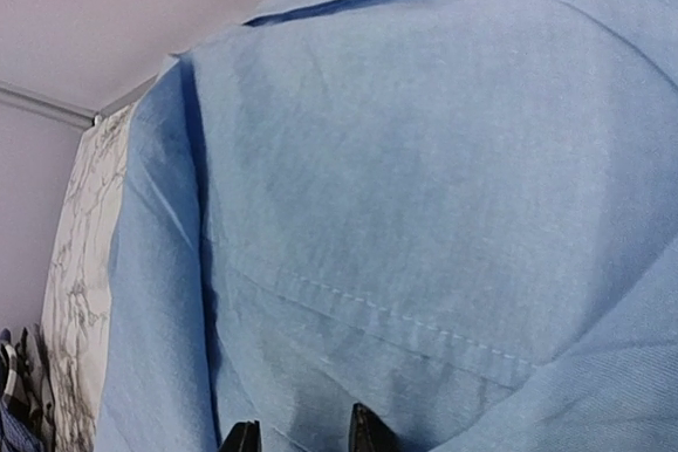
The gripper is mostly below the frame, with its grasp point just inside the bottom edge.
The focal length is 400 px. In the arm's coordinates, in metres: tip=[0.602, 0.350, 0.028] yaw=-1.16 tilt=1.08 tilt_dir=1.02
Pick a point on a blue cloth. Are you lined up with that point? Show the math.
Blue cloth: pixel (423, 161)
Going straight down, the gripper lands at: (323, 436)
Error right in the picture: about 0.038 m
Error up in the picture: about 0.066 m
Picture right, in the arm's axes = (cos(yaw), sin(yaw)) = (cos(-1.16), sin(-1.16)) = (0.399, -0.917)
Picture up, in the arm's axes = (-sin(yaw), cos(yaw)) = (0.917, 0.399)
Move = error right * picture right + error up * picture up = 0.038 * (0.399, -0.917) + 0.066 * (0.917, 0.399) = (0.076, -0.009) m
Goal = tip + move = (0.602, 0.350) + (0.076, -0.009) = (0.678, 0.341) m
Distance to move = sqrt(0.076^2 + (-0.009)^2) = 0.077 m
Lined up (within 0.02 m)? 0.077 >= 0.02, so no
